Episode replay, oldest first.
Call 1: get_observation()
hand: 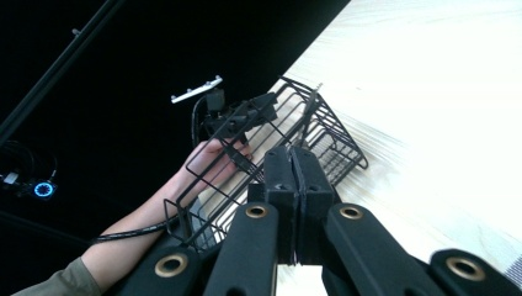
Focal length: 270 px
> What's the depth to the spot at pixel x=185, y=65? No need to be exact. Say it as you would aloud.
forty-two inches
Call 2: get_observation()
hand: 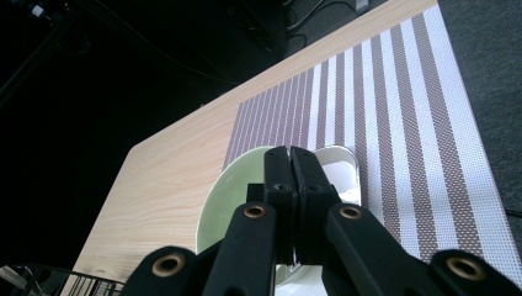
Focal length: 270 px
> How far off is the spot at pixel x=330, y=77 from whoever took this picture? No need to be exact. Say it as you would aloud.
thirteen inches
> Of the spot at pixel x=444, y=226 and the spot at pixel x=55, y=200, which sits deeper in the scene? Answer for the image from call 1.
the spot at pixel x=55, y=200
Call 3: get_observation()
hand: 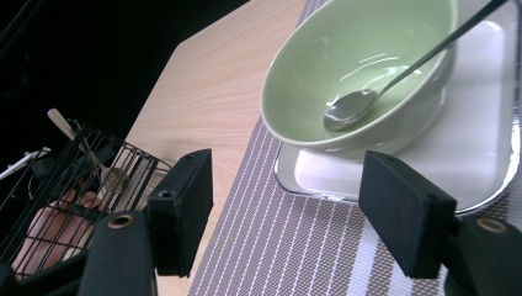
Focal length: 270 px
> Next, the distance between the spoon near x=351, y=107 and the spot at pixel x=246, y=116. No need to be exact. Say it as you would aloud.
six inches
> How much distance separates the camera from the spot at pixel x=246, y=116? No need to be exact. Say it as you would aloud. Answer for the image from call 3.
thirteen inches
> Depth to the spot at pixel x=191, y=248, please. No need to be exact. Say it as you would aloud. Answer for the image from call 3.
three inches
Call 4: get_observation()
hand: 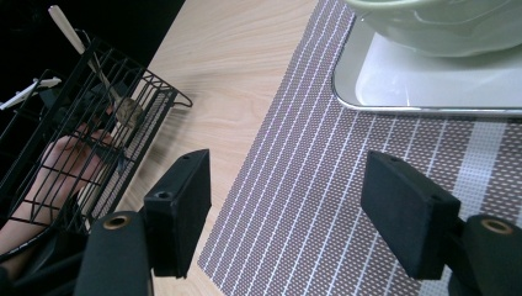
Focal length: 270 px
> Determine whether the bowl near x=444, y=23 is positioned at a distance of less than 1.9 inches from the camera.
no
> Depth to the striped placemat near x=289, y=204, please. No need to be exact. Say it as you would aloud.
seven inches
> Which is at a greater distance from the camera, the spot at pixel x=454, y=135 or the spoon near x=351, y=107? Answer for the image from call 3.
the spoon near x=351, y=107
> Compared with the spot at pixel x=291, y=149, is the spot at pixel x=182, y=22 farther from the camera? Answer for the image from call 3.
yes
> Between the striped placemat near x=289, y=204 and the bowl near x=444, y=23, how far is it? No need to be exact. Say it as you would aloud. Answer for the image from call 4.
five inches
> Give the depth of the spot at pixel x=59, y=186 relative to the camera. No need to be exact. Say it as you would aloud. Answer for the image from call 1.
forty-five inches
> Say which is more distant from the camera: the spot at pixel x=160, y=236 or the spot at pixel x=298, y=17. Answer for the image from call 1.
the spot at pixel x=298, y=17
